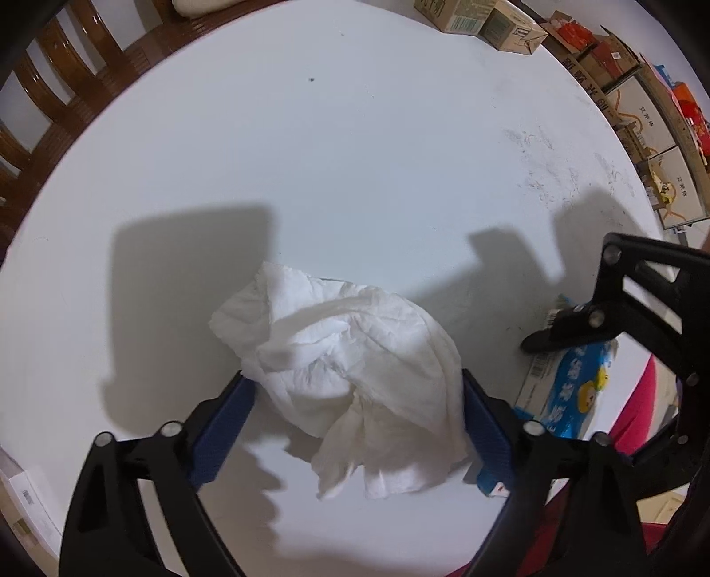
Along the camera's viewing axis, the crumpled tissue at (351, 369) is 9.3 centimeters out.
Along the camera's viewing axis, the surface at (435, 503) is 12.2 centimeters out.
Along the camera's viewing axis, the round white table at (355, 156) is 12.3 centimeters out.
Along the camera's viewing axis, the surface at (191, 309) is 11.5 centimeters out.
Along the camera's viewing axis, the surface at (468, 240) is 12.7 centimeters out.
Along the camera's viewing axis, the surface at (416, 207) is 12.5 centimeters out.
